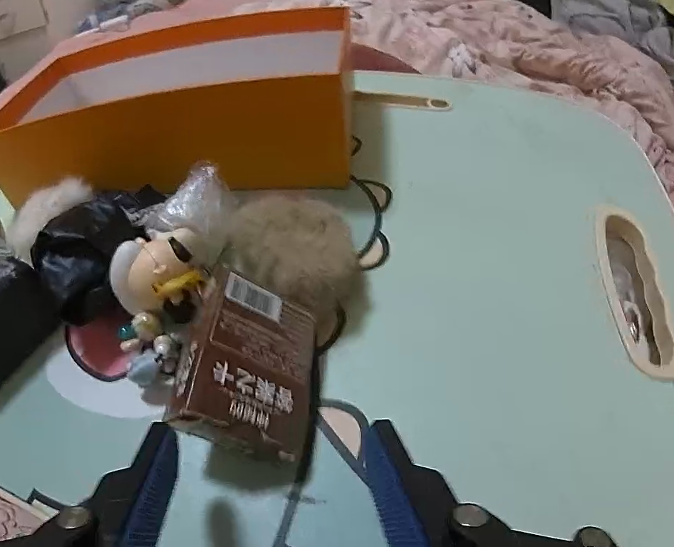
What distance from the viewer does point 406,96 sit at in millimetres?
304

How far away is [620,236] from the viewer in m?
0.211

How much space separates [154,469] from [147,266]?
0.087 metres

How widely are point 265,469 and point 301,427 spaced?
0.020 m

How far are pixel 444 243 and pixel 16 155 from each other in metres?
0.252

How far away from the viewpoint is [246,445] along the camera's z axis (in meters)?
0.127

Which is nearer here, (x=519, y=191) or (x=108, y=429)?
(x=108, y=429)

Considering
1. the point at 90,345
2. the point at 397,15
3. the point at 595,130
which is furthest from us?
the point at 397,15

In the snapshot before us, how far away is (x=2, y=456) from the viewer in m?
0.135

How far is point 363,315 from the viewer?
0.179m

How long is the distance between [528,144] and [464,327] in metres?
0.157

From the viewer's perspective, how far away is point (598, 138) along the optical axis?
0.268 metres

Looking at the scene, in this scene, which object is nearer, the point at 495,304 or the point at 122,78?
the point at 495,304

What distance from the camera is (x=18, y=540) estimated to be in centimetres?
5.7

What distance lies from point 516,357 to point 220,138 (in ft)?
0.557

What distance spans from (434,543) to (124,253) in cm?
14.5

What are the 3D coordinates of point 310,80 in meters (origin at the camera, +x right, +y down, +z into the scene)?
(-0.010, -0.087, 0.184)

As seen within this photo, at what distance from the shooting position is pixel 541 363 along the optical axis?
6.31 inches

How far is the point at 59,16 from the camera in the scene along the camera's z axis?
1.112 m

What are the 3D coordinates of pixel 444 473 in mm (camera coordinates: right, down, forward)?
(39, 66, 135)

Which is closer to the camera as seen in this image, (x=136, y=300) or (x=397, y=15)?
(x=136, y=300)

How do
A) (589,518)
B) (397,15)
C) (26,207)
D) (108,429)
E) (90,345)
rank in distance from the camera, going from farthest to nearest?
(397,15) → (26,207) → (90,345) → (108,429) → (589,518)

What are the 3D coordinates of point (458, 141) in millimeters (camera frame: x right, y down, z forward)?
(78, -84, 262)
